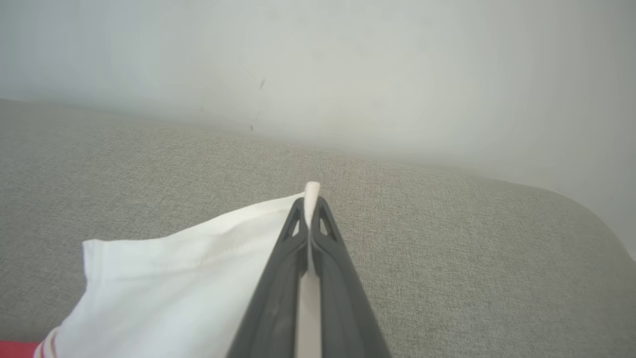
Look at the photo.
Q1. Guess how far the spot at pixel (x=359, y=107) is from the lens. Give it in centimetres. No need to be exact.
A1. 38 centimetres

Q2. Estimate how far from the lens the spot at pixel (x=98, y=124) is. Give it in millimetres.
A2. 298 millimetres

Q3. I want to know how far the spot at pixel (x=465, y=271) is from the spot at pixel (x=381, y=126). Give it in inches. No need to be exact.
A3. 11 inches

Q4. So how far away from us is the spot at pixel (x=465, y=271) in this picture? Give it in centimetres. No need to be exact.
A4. 19 centimetres

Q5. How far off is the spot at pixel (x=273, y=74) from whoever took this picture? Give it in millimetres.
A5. 366 millimetres

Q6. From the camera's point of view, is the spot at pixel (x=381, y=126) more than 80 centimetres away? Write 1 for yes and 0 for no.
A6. 0

